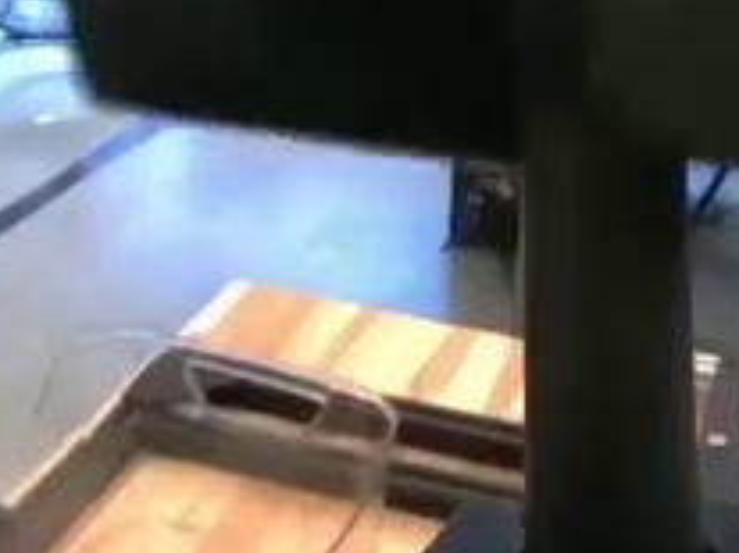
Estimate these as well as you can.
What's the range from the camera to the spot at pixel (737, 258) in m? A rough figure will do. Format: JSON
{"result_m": 2.6}

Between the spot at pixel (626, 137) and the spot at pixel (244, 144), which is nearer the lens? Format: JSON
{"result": "spot at pixel (626, 137)"}

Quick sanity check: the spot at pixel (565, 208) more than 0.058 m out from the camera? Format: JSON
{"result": true}

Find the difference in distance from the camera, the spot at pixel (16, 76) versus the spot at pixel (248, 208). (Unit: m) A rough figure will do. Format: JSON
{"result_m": 0.8}

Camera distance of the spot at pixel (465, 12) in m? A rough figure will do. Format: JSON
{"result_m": 0.1}

